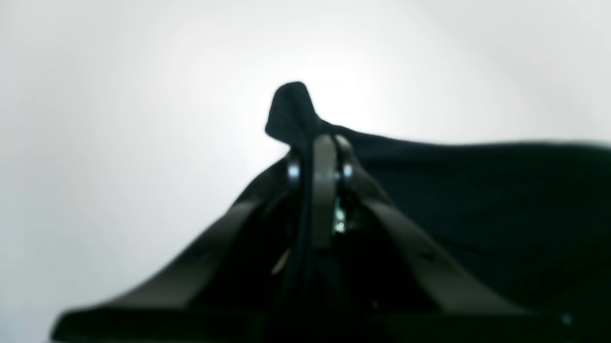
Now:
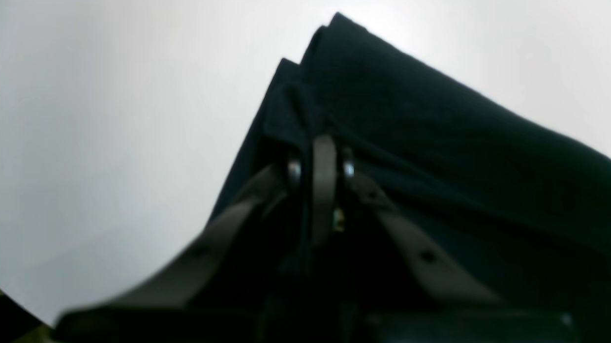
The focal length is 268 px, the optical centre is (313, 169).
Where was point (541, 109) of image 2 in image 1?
out of view
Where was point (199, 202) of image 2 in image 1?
out of view
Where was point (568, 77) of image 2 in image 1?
out of view
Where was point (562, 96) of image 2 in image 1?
out of view
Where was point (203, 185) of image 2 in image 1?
out of view
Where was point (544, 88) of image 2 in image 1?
out of view
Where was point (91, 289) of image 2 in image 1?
out of view
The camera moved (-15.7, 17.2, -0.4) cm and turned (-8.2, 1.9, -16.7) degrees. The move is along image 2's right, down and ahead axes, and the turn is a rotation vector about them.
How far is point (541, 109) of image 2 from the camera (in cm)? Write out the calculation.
In image 1: out of view, so can't triangulate
Estimated depth ≈ 16.5 cm
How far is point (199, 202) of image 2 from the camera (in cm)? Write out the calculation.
In image 1: out of view, so can't triangulate
Estimated depth ≈ 15.1 cm
